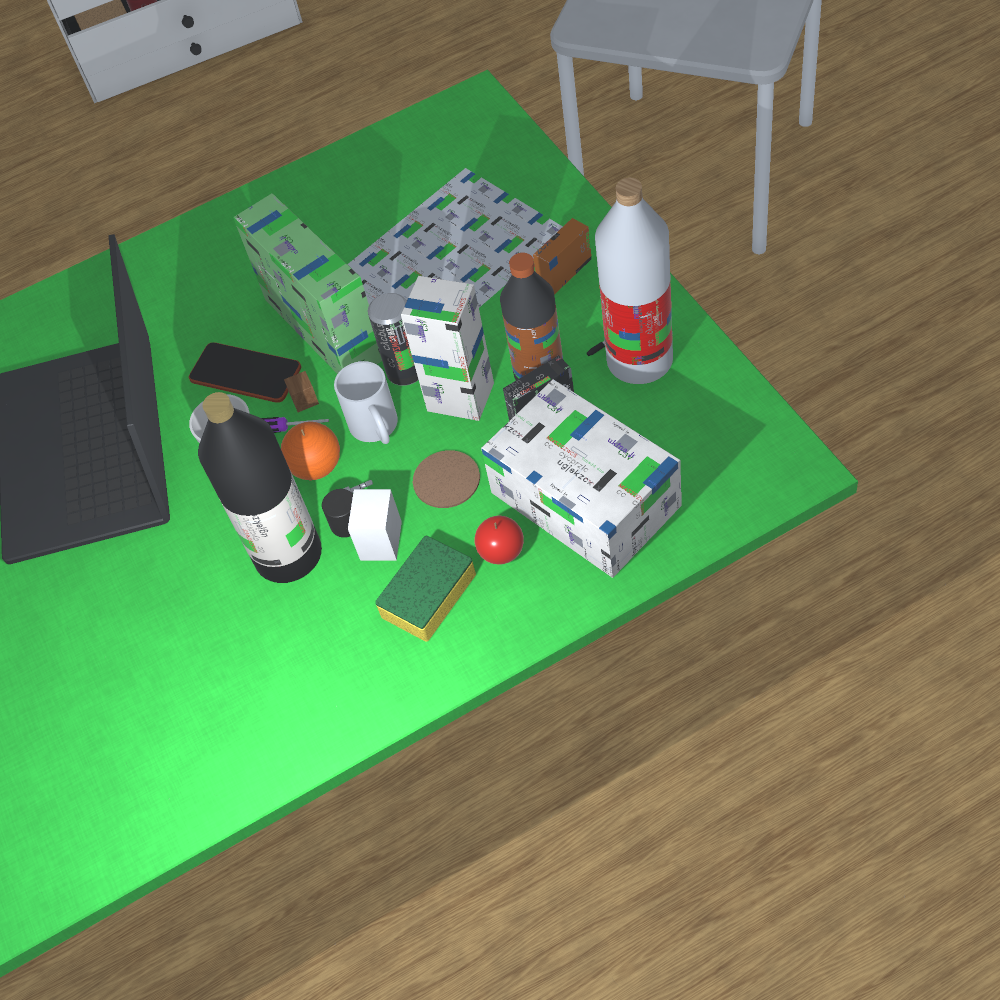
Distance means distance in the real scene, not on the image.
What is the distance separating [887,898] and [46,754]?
124.0 centimetres

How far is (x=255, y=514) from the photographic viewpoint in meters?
1.62

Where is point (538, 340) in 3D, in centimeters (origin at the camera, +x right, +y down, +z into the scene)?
(4.9, -20.2, 178.7)

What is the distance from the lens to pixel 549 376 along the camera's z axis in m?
1.79

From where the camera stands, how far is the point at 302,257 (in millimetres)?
1825

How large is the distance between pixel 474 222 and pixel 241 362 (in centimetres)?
39.8

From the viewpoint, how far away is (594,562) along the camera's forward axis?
5.597ft

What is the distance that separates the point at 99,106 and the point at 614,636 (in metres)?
1.89

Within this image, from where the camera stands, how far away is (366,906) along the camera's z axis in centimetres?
221.0

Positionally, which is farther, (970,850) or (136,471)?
(970,850)

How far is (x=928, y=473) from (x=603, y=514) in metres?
1.10

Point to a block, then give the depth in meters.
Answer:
(375, 524), 1.696 meters

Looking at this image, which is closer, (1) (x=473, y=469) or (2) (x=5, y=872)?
(2) (x=5, y=872)

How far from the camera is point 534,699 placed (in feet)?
7.77

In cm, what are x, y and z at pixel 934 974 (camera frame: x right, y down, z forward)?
(63.0, 68.8, 205.0)

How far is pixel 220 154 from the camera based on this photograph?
321.4 centimetres

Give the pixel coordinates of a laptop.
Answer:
[82,442]

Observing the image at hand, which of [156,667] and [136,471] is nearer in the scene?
[156,667]

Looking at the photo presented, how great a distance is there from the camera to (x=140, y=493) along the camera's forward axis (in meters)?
1.84
